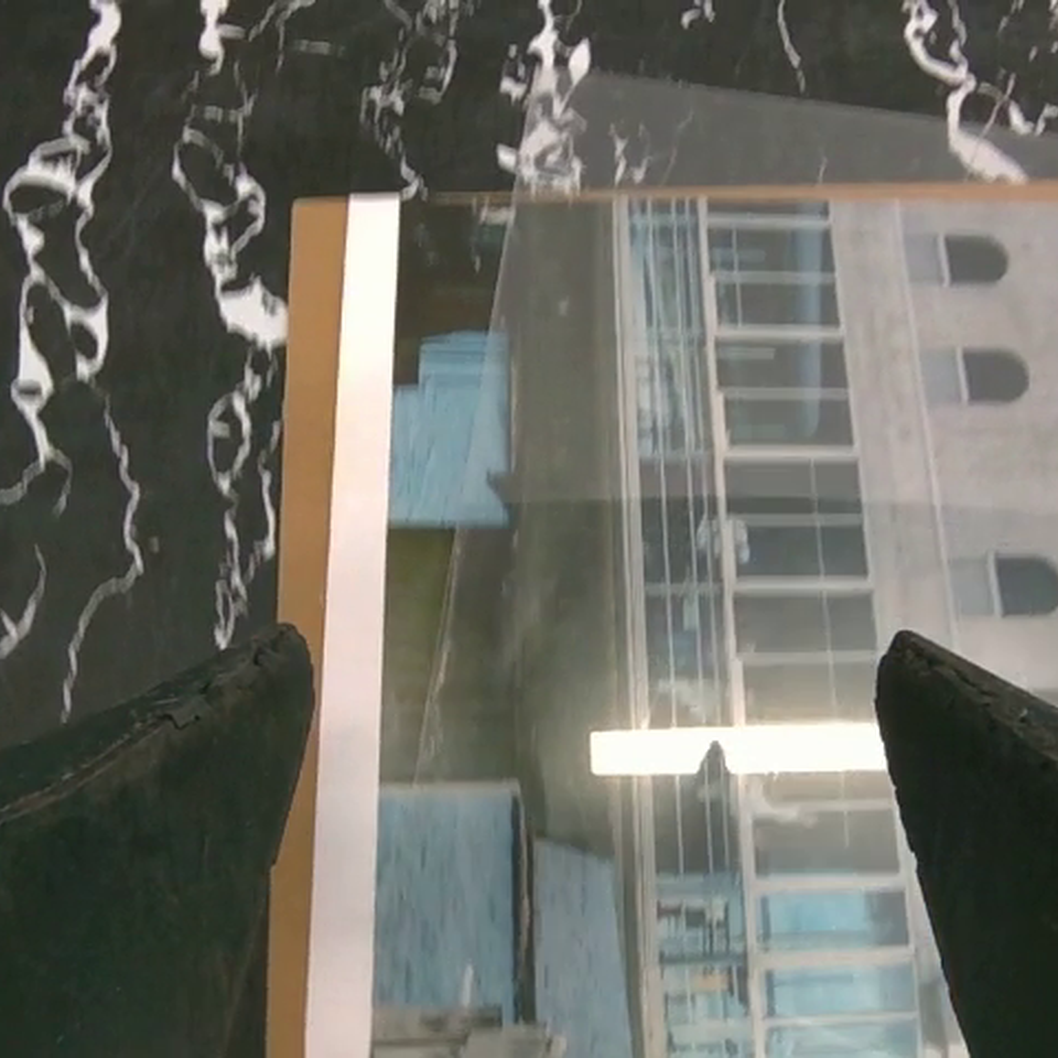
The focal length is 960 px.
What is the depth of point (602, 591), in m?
0.242
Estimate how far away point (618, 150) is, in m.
0.284
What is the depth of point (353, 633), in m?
0.236
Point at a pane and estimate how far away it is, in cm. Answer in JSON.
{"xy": [807, 920], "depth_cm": 22.1}
